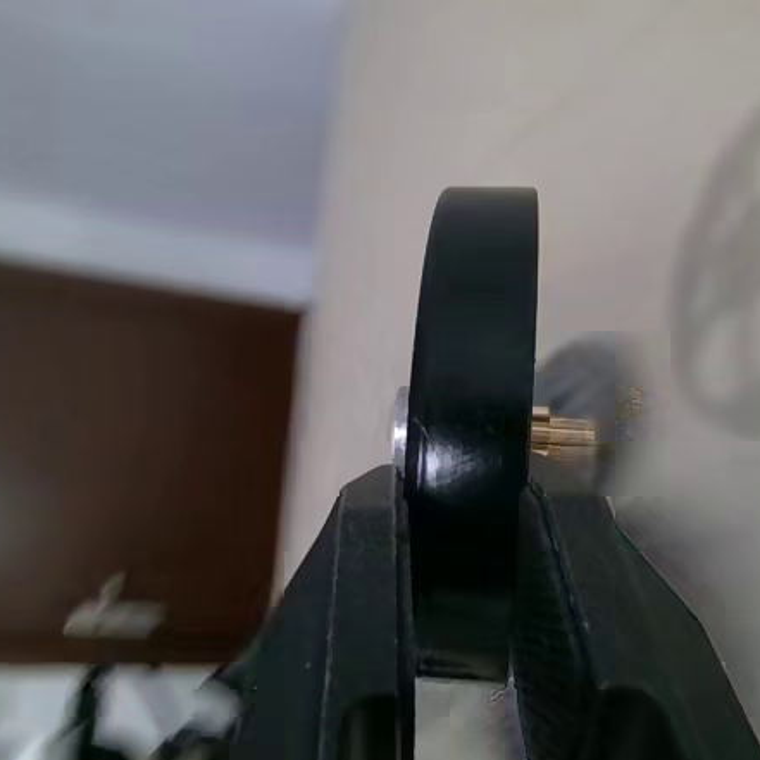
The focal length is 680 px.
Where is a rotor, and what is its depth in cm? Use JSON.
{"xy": [474, 416], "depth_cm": 8.5}
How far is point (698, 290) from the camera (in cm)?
21.4
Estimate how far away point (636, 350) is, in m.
0.239
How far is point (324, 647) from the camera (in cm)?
6.3
